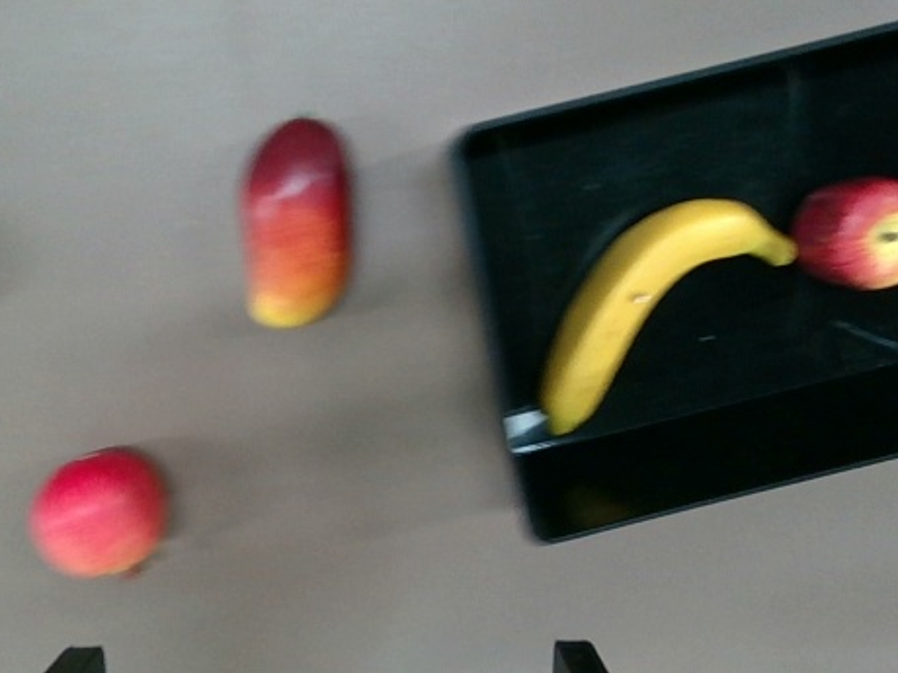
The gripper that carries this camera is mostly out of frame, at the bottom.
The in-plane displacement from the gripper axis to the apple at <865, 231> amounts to 289 millimetres right and 121 millimetres up.
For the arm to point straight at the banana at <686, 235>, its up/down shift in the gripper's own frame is 121 millimetres up.
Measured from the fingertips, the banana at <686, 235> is 380 millimetres away.
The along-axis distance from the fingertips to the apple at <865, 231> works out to 282 millimetres.
